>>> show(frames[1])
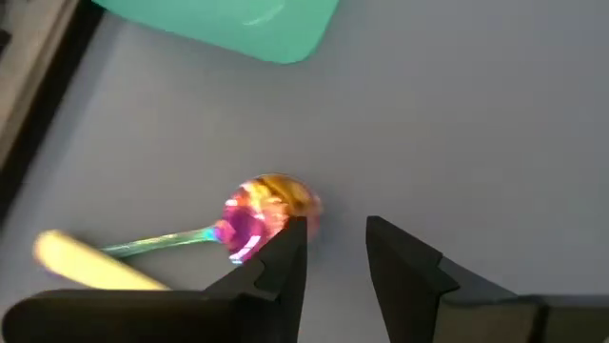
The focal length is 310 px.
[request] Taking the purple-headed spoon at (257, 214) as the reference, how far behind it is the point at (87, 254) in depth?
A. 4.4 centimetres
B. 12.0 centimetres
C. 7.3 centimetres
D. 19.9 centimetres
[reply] A. 4.4 centimetres
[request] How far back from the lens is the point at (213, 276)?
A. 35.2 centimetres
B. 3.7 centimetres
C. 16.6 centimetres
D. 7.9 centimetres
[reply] C. 16.6 centimetres
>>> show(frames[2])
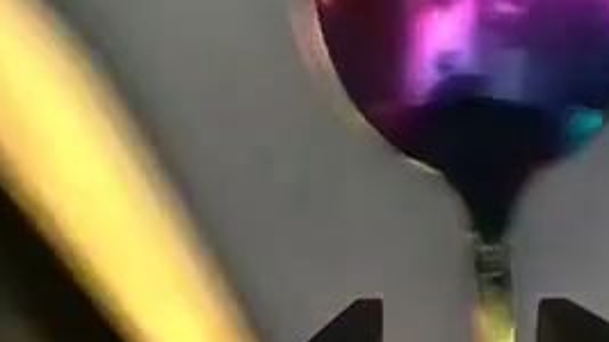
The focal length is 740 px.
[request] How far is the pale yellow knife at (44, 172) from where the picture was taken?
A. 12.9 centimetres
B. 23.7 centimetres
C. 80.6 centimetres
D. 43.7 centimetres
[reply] A. 12.9 centimetres
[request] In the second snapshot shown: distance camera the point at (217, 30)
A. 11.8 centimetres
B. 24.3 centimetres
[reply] A. 11.8 centimetres
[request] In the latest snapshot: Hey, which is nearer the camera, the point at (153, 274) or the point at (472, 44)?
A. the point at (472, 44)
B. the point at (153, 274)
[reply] A. the point at (472, 44)
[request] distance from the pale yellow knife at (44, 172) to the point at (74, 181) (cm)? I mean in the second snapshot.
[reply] 0.5 centimetres
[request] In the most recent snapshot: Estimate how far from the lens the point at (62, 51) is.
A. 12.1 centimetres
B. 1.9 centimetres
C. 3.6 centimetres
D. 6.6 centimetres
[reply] A. 12.1 centimetres
